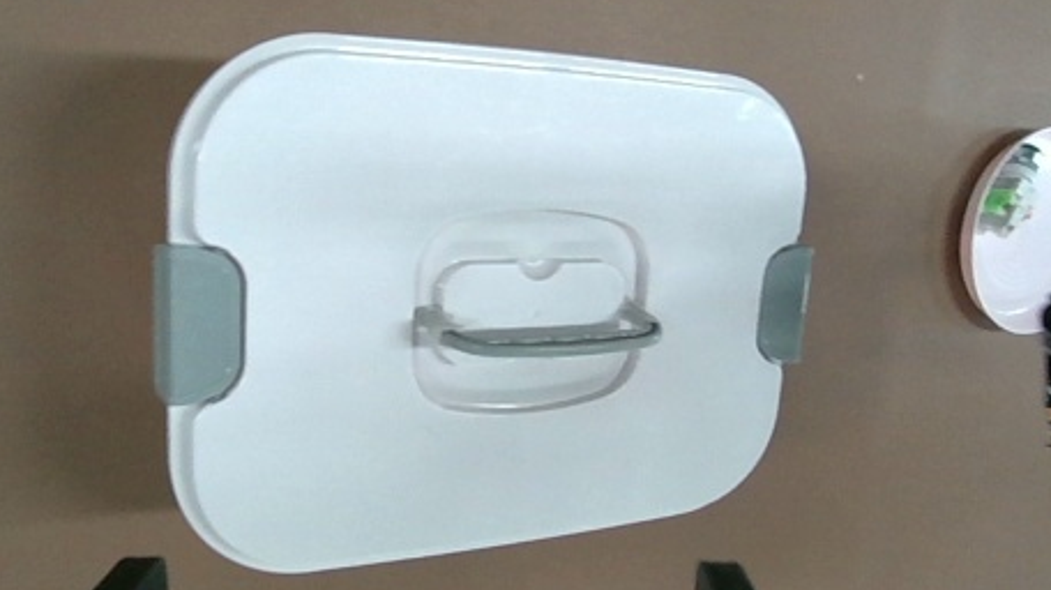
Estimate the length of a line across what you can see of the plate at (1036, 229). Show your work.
True size ≈ 17.9 cm
Opposite edges: (1036, 132), (1036, 333)
Size in the image = 333 − 132 = 201 px
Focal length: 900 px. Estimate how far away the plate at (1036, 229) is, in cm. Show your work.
Distance from the camera = focal length × true size ÷ size in the image = 900 × 17.9 ÷ 201 = 80.1 cm
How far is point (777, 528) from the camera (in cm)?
72.5
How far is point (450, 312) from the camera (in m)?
0.403
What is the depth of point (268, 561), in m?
0.389
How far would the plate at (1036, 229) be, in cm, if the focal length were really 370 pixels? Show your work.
Distance from the camera = focal length × true size ÷ size in the image = 370 × 17.9 ÷ 201 = 33.0 cm
